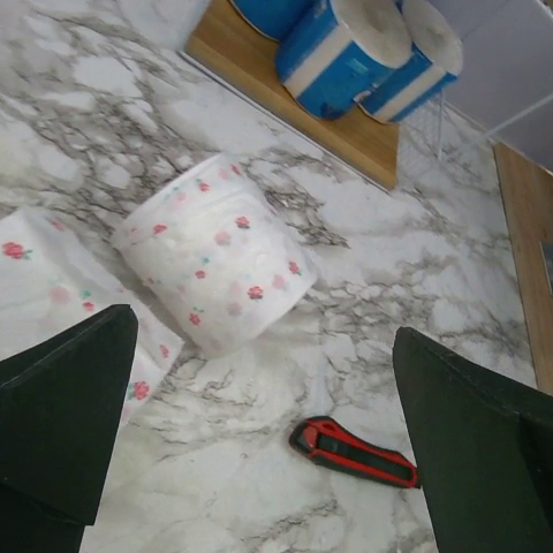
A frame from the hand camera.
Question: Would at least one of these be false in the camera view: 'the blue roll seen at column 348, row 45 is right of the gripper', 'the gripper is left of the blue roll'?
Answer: no

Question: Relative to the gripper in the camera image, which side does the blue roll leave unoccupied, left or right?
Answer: left

